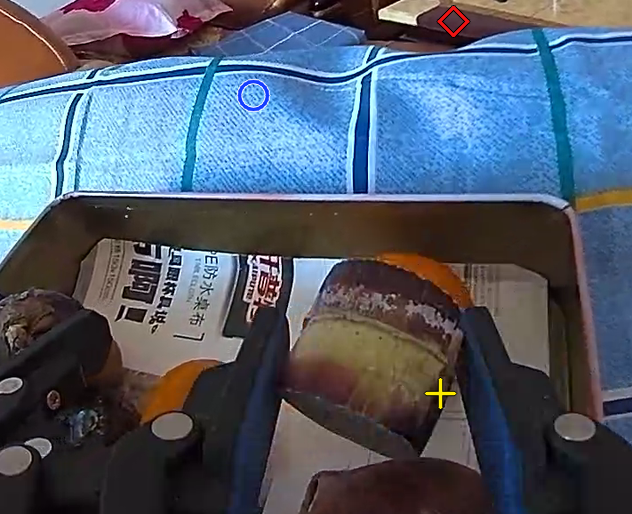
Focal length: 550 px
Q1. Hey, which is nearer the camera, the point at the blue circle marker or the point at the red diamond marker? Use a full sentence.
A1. Of the two, the point at the blue circle marker and the point at the red diamond marker, the one nearest the camera is the point at the blue circle marker.

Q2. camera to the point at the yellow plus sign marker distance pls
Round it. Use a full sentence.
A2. Judging by eye, the point at the yellow plus sign marker is 0.10 m from the camera.

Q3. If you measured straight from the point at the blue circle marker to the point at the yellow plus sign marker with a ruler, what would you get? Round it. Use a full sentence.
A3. The estimated distance from the point at the yellow plus sign marker to the point at the blue circle marker is 0.17 m.

